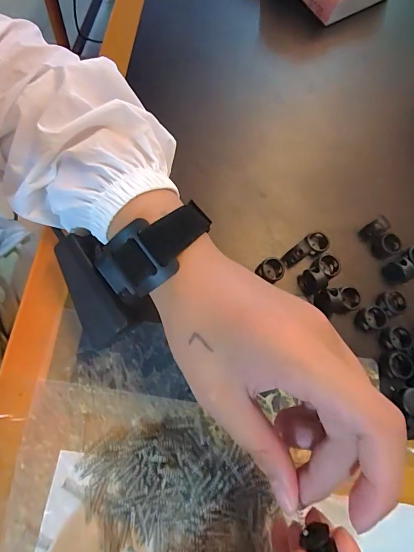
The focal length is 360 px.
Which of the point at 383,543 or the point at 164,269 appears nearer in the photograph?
the point at 164,269

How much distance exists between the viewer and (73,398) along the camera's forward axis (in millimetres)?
241

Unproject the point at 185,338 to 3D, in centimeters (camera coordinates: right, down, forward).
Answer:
(-1.1, 2.7, 18.7)

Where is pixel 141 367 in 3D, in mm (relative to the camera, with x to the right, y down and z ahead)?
(-43, 55, 250)

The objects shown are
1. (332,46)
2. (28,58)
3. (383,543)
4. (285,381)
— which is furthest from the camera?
(332,46)

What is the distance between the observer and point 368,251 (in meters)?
0.296

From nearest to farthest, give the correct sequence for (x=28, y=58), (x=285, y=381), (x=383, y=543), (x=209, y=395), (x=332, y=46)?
(x=285, y=381)
(x=209, y=395)
(x=28, y=58)
(x=383, y=543)
(x=332, y=46)

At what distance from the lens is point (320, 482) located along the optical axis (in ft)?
0.605

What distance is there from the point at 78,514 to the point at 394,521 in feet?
0.593

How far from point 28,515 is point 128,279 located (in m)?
0.143

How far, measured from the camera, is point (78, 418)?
0.240 metres

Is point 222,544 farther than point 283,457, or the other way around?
point 222,544

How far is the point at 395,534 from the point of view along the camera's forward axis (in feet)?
0.814

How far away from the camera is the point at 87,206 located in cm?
21.3

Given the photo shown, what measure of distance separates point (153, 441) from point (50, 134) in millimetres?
190

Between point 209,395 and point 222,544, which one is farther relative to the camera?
point 222,544

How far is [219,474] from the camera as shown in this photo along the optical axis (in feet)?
0.786

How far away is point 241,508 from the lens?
23.9cm

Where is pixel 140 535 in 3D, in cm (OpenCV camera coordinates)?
(-3.8, 13.7, 23.2)

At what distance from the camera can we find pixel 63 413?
23.9 cm

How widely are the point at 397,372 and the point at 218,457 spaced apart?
12.9cm

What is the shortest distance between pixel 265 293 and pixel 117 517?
153 mm

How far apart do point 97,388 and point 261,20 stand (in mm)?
363
